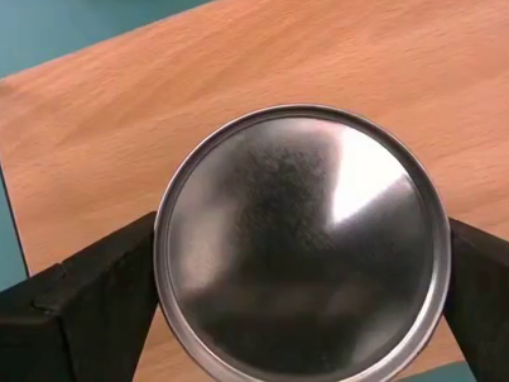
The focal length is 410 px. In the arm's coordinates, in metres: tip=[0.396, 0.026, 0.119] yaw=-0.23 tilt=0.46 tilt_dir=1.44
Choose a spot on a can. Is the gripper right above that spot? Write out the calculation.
Can: at (302, 240)
Going straight down, the gripper lands at: (296, 229)
Gap right in the picture ≈ 0.000 m
Gap up in the picture ≈ -0.001 m
Picture right, in the arm's axes = (cos(yaw), sin(yaw)) = (cos(-0.23), sin(-0.23)) = (0.974, -0.228)
Picture up, in the arm's axes = (-sin(yaw), cos(yaw)) = (0.228, 0.974)
Move = gap right * picture right + gap up * picture up = 0.000 * (0.974, -0.228) + (-0.001) * (0.228, 0.974) = (0.000, -0.001) m
Target = tip + move = (0.396, 0.026) + (0.000, -0.001) = (0.396, 0.025) m
Distance to move = sqrt(0.000^2 + (-0.001)^2) = 0.001 m
Lined up (within 0.02 m)? 0.001 < 0.02, so yes
